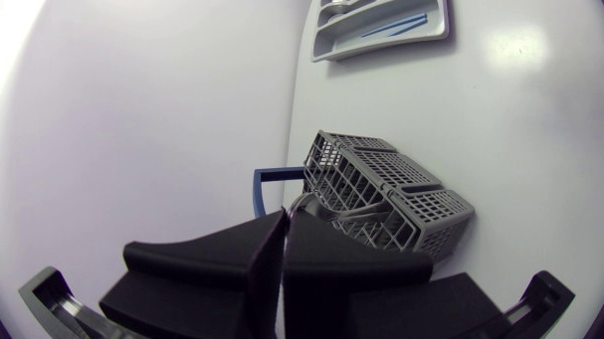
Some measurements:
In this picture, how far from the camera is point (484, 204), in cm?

about 20.2 centimetres

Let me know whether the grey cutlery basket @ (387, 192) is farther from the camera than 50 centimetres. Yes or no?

no

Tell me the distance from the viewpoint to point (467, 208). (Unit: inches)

about 8.1 inches

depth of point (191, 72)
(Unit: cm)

about 60.7 centimetres

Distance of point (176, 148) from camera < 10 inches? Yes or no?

no

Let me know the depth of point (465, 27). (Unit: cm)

about 20.4 centimetres

